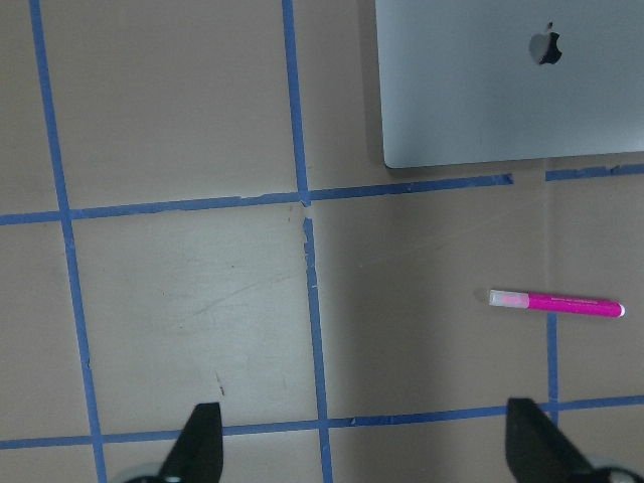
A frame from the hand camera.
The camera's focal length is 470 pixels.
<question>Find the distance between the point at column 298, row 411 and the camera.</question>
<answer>Approx. 19.3 in.</answer>
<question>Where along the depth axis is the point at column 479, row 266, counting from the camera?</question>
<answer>Approx. 18.5 in.</answer>
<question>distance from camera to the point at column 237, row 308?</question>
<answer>Approx. 18.8 in.</answer>
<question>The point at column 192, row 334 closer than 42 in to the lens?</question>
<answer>Yes.</answer>
